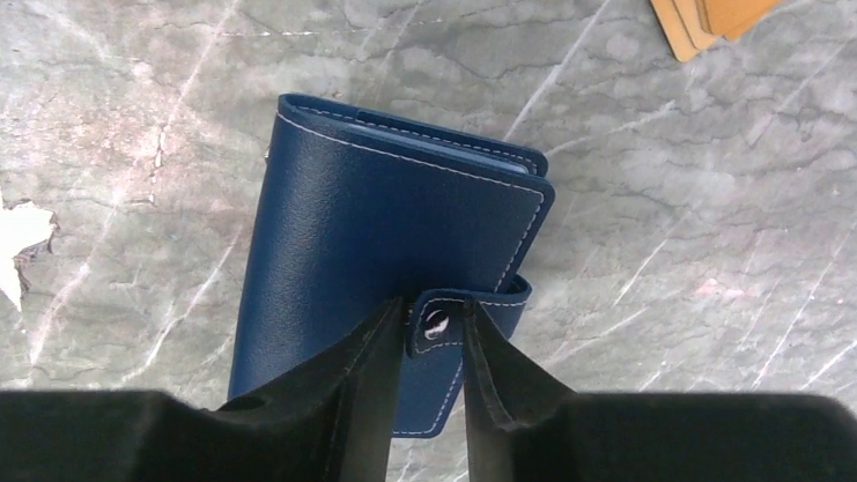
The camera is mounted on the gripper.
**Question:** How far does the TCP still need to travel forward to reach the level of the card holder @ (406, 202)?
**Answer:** 0.011 m.

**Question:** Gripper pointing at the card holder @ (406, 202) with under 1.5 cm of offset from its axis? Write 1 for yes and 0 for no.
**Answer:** 0

